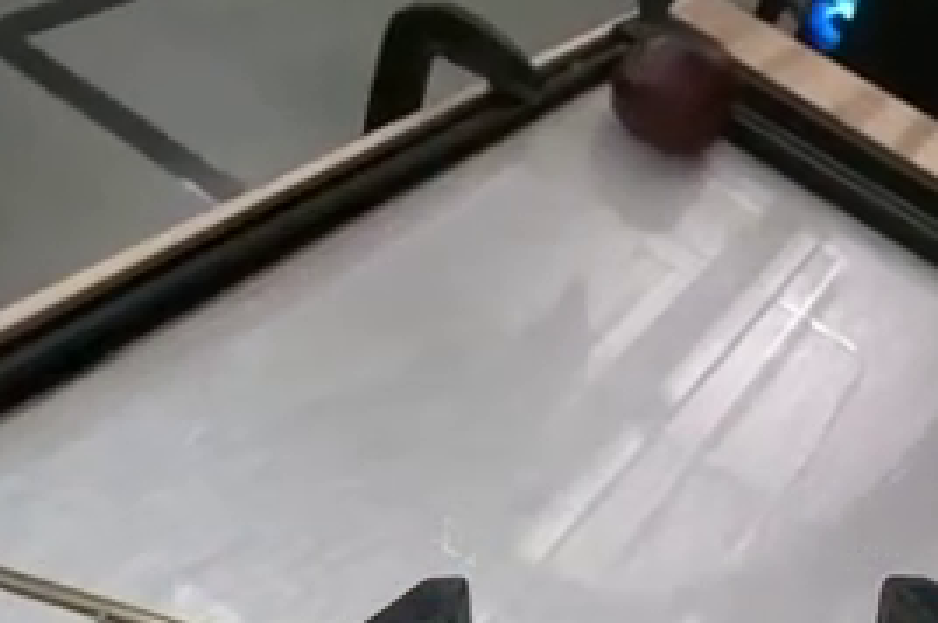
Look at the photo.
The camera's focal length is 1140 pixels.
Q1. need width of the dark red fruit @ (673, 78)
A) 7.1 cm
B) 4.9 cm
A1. A

